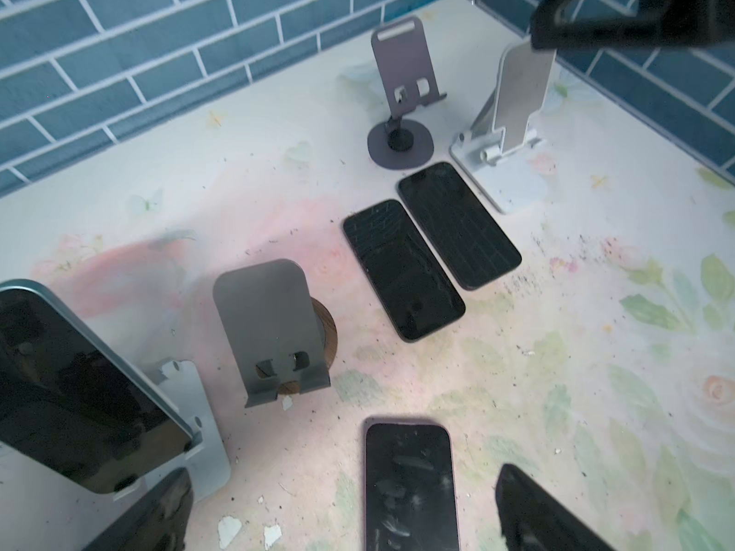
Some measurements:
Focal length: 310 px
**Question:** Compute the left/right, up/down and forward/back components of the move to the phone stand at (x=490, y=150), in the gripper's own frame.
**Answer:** right 6.2 inches; up 2.6 inches; forward 11.7 inches

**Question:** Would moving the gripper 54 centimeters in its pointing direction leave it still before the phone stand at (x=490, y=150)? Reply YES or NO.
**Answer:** NO

